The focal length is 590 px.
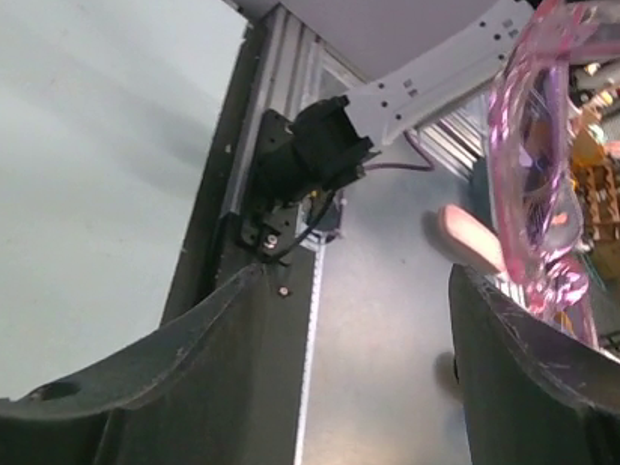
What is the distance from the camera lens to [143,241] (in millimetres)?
550

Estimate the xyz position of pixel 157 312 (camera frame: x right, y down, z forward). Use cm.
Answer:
(-13.2, 6.9, 53.2)

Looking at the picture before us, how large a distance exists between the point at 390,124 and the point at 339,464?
1.113 feet

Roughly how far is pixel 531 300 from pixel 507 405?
0.224 feet

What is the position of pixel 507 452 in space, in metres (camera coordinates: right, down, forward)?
(0.033, 0.036, 0.096)

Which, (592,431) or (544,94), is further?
(544,94)

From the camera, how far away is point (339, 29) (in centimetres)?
86.9

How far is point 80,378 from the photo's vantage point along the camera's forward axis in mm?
84

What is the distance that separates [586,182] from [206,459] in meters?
3.949

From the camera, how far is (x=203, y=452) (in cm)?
10.1

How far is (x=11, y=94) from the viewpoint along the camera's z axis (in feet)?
1.695

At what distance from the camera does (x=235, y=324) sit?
0.399ft

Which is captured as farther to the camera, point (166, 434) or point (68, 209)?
point (68, 209)

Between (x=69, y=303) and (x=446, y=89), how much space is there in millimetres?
369

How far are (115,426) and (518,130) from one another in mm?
90

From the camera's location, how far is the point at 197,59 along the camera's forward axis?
27.27 inches

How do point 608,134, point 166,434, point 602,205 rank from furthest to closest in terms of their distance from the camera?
point 608,134 → point 602,205 → point 166,434

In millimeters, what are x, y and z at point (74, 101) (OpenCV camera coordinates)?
(-217, -122, 556)

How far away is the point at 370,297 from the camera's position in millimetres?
730

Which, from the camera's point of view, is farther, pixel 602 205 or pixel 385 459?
pixel 602 205

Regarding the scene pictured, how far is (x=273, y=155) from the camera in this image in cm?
65.4

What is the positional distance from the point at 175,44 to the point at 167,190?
194 millimetres

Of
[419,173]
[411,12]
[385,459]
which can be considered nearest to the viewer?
[385,459]
